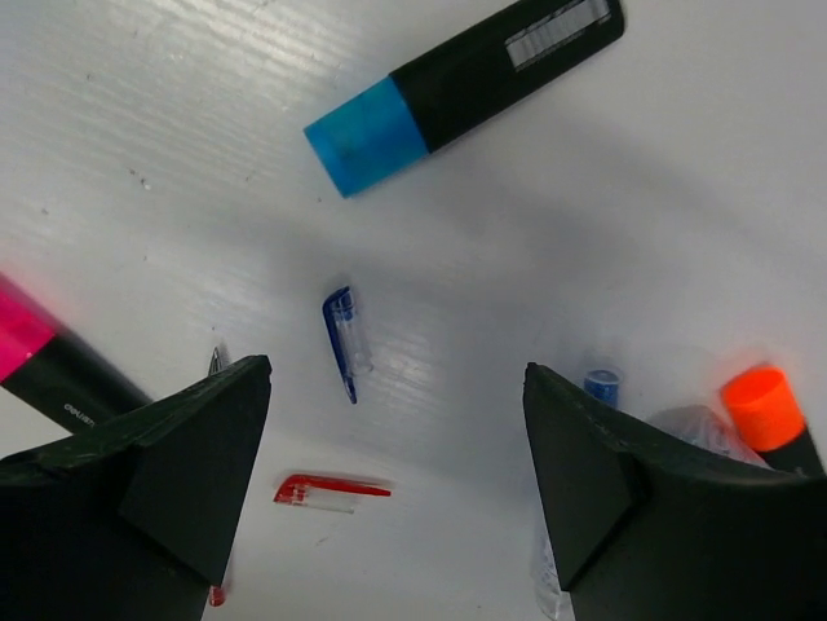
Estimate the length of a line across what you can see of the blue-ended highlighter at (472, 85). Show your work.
True span: about 2.7 cm
Endpoints: (446, 42), (491, 117)
Span in pixels = sqrt((491 - 446)^2 + (117 - 42)^2) = 87 px
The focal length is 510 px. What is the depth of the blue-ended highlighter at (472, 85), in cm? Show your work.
Depth = focal length * true span / span in pixels = 510 * 2.7 / 87 = 15.8 cm
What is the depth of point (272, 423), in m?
0.213
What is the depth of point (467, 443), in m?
0.227
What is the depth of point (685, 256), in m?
0.202
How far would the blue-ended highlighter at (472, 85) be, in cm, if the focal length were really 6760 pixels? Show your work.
Depth = focal length * true span / span in pixels = 6760 * 2.7 / 87 = 209.8 cm
